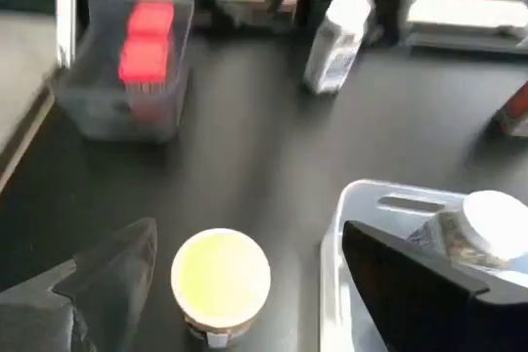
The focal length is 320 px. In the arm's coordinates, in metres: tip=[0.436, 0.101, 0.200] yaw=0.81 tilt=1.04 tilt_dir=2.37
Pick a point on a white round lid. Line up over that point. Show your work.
White round lid: pixel (495, 219)
Spot straight below the gripper: (236, 307)
Error right in the picture ≈ 0.168 m
Error up in the picture ≈ 0.053 m
Picture right, in the arm's axes = (cos(yaw), sin(yaw)) = (cos(0.81), sin(0.81)) = (0.689, 0.724)
Picture up, in the arm's axes = (-sin(yaw), cos(yaw)) = (-0.724, 0.689)
Move = error right · picture right + error up · picture up = 0.168 · (0.689, 0.724) + 0.053 · (-0.724, 0.689) = (0.077, 0.158) m
New position = tip + move = (0.436, 0.101) + (0.077, 0.158) = (0.513, 0.259) m
Distance to move = √(0.077² + 0.158²) = 0.176 m
Lined up to begin with (within 0.02 m)? 0.176 ≥ 0.02, so no
